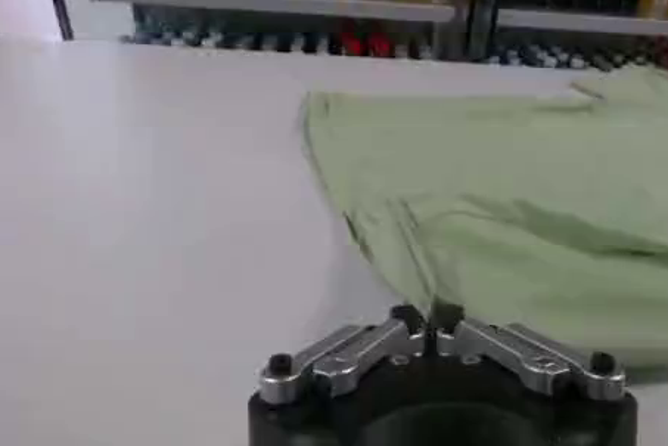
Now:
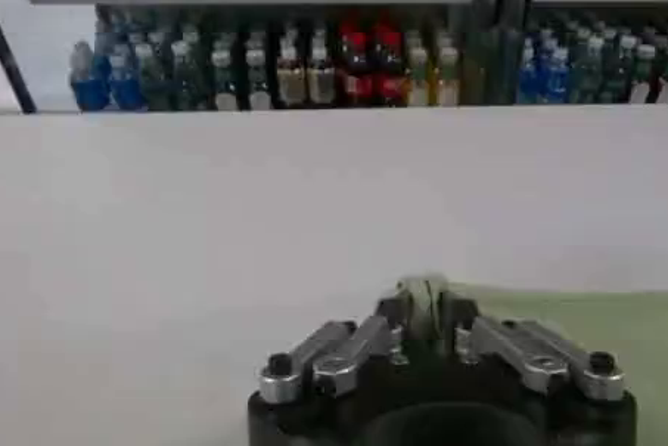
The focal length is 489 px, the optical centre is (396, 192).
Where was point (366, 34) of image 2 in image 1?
[362, 42]
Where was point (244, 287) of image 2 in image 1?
[291, 118]
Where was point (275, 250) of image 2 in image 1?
[307, 107]
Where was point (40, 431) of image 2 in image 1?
[197, 152]
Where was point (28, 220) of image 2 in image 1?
[163, 87]
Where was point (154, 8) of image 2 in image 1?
[188, 13]
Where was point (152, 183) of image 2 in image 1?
[231, 78]
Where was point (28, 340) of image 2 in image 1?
[180, 127]
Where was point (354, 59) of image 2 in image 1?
hidden
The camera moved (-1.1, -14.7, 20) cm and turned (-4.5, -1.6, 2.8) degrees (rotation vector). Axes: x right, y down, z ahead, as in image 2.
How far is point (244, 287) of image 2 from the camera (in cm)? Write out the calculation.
Match in image 1: (291, 118)
Lens distortion: small
Corrected for the turn = (291, 118) rotated by (4.5, 1.6, -2.8) degrees = (299, 84)
Shift in y = 84 - 287 = -203 px
Pixels from centre = 84 - 192 = -108 px
Depth = (focal length * move down - pixels from centre * move ahead) / shift = (489 * (-14.7) - (-108) * 20) / (-203) = (-7188.3 - (-2160)) / (-203) = -5028.3 / (-203) = 24.8 cm
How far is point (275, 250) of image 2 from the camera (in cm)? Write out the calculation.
Match in image 1: (307, 107)
Lens distortion: small
Corrected for the turn = (307, 107) rotated by (4.5, 1.6, -2.8) degrees = (315, 72)
Shift in y = 72 - 250 = -178 px
Pixels from centre = 72 - 192 = -120 px
Depth = (focal length * move down - pixels from centre * move ahead) / shift = (489 * (-14.7) - (-120) * 20) / (-178) = (-7188.3 - (-2400)) / (-178) = -4788.3 / (-178) = 26.9 cm
